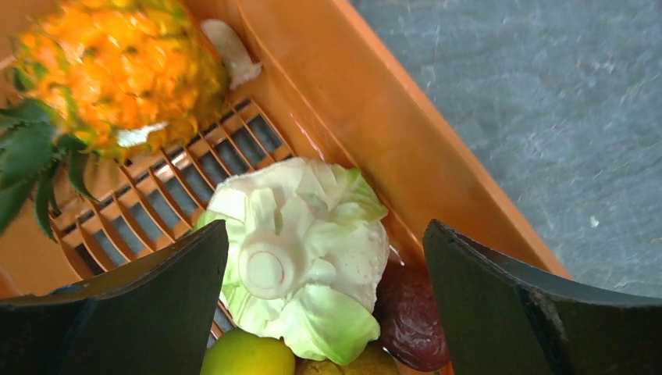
Please say if the pineapple @ <115, 70> is on the left or right of the tool.
left
How far is the cabbage @ <302, 211> from the end effector fingertips? Use inches. Leave out the unit.
1.4
